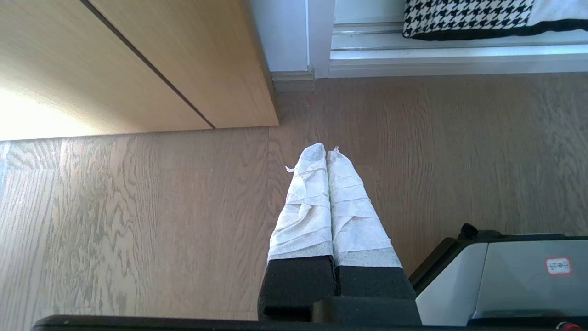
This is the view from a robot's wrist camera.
Operator: Depth to the surface at 494,134, please.
Robot: 74cm.
Operator: What's the depth of the surface at 395,211 in this frame?
Robot: 72cm.
Operator: How far off is the surface at 282,175 from the surface at 494,134?
Robot: 54cm.
Operator: Compute the depth of the surface at 282,175 in camera coordinates.
Robot: 74cm.
